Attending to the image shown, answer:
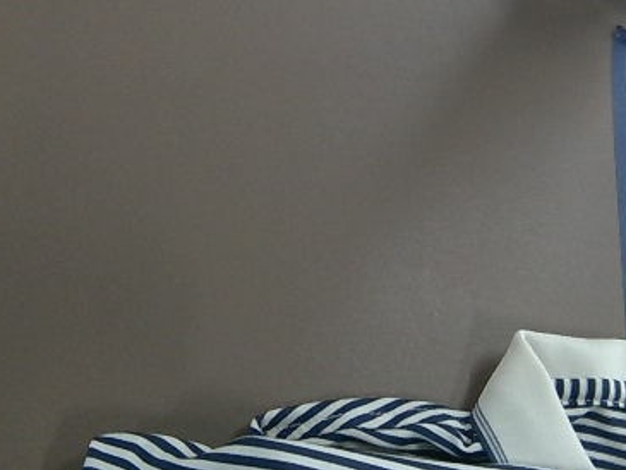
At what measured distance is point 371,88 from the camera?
1.205 feet

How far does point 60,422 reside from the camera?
0.275m

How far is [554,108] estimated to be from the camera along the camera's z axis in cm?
39.4

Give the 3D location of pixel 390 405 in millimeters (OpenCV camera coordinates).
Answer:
(30, 65, 305)

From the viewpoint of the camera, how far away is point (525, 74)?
0.398 m

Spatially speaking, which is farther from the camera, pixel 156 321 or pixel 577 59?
pixel 577 59

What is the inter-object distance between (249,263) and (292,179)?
43 mm

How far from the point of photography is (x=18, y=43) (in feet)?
1.067

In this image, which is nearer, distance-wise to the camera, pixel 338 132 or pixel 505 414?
pixel 505 414

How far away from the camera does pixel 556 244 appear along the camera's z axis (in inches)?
14.29

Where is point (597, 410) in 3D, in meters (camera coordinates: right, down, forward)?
(0.118, 0.073, 0.329)

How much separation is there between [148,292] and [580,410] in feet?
0.588

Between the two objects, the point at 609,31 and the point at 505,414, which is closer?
the point at 505,414

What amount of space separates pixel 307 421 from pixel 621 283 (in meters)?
0.167

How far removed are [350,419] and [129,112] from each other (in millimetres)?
151

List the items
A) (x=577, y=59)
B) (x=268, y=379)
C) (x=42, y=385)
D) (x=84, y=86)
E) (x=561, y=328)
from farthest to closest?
(x=577, y=59)
(x=561, y=328)
(x=84, y=86)
(x=268, y=379)
(x=42, y=385)

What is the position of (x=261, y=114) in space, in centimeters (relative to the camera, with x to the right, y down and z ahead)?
(-2.2, -5.2, 34.5)

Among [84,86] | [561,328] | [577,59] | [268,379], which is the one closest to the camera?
[268,379]

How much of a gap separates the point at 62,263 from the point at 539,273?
0.202m

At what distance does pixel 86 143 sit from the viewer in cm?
31.7

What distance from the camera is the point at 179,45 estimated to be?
0.346 meters

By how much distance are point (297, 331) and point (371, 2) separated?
0.565 feet

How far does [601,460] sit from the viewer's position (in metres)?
0.323
